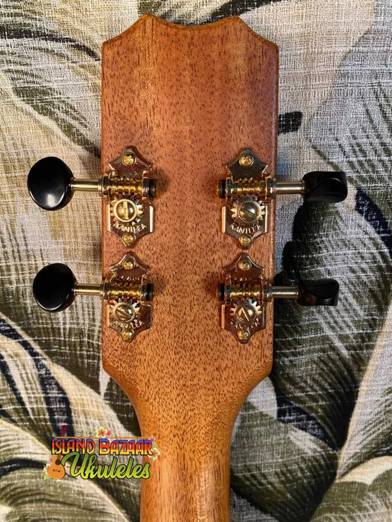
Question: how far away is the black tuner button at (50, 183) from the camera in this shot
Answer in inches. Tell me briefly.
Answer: About 7.6 inches from the camera.

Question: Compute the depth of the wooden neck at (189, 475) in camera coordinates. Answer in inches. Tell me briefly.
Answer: About 8.5 inches from the camera.

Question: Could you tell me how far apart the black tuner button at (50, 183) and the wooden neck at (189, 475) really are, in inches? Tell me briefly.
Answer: Roughly 5.1 inches in a straight line.

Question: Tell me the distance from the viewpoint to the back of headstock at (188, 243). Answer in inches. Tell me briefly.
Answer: It's roughly 8.1 inches from the lens.

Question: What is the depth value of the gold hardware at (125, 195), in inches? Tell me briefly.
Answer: 7.7 inches from the camera.

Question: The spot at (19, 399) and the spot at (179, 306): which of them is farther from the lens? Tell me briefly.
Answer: The spot at (19, 399) is the more distant one.

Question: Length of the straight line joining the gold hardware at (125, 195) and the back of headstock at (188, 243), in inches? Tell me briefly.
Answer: Close to 1.2 inches.

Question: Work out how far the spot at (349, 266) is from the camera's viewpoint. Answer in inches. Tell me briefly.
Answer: That's 9.6 inches.

